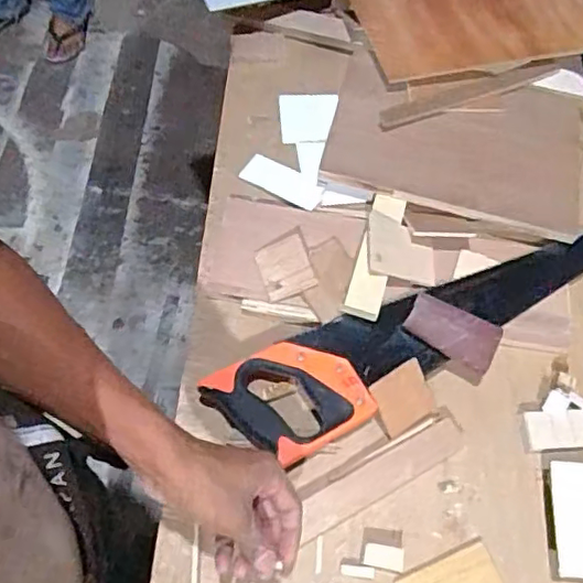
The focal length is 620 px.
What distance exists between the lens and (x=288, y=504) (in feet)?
1.727

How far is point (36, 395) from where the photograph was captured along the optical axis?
0.455 metres

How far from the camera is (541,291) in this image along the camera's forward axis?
716 millimetres

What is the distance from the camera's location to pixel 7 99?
5.475 feet

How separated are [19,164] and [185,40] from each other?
58.3 centimetres

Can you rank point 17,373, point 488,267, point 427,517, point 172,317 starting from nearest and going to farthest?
point 17,373
point 427,517
point 488,267
point 172,317

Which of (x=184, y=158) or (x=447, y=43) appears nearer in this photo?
(x=447, y=43)

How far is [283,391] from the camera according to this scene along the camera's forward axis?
0.666 m

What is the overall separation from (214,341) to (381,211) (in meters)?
0.256

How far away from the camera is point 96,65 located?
68.77 inches

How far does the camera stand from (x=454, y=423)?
2.157 ft

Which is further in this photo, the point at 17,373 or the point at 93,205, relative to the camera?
the point at 93,205

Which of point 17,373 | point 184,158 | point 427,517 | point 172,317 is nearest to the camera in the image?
point 17,373

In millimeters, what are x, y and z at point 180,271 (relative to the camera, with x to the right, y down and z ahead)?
(-271, -51, 1542)

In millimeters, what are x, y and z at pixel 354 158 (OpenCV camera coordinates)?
(78, -165, 758)

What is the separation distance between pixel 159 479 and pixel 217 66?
1516mm

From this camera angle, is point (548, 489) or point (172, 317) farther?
point (172, 317)

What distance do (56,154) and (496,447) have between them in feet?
4.607

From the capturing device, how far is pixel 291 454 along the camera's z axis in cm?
60.2

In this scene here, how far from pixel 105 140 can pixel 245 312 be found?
3.777 ft

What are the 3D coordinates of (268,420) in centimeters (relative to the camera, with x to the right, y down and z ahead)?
(-2.2, 12.5, 61.8)

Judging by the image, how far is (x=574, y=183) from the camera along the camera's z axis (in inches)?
30.31

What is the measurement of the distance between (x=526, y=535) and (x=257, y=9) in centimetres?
72.5
